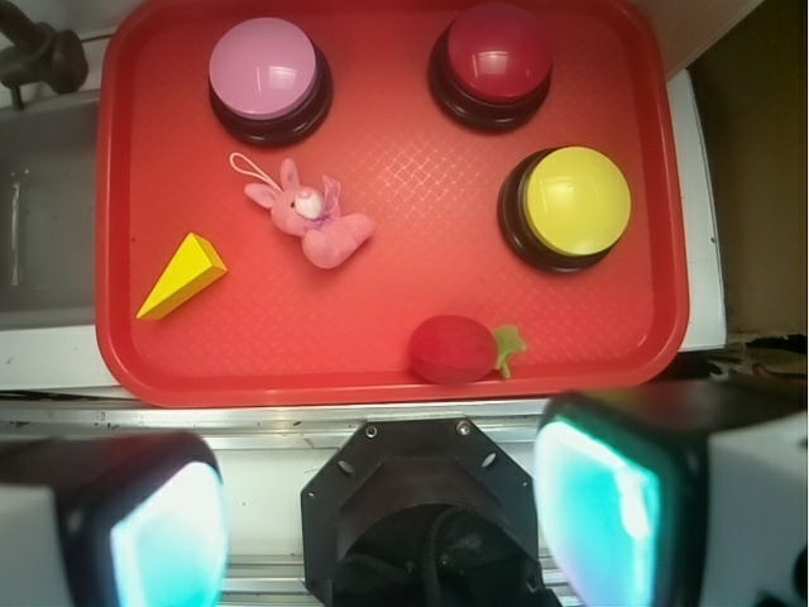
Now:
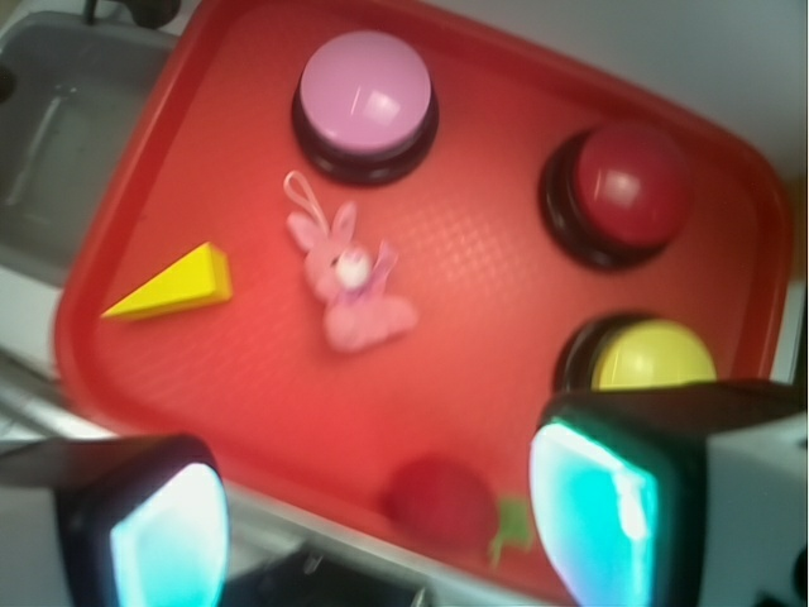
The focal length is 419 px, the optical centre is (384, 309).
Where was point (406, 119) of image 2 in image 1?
[303, 77]
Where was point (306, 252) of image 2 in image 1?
[269, 208]
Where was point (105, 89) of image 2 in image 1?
[55, 157]
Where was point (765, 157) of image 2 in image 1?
out of view
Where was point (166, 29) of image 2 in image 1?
[84, 88]
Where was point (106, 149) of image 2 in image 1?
[78, 205]
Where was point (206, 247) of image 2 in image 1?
[192, 235]
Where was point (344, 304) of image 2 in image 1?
[312, 228]
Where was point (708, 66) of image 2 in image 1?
out of view
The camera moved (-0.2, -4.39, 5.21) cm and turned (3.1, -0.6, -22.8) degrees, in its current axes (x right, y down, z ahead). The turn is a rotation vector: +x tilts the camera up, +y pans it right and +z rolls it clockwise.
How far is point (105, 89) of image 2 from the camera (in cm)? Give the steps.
Same point in image 1: (55, 157)
Lens distortion: too large to triangulate
Estimated depth ≈ 27.7 cm
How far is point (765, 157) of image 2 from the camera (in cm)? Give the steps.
Same point in image 1: out of view, so can't triangulate
Estimated depth ≈ 25.1 cm
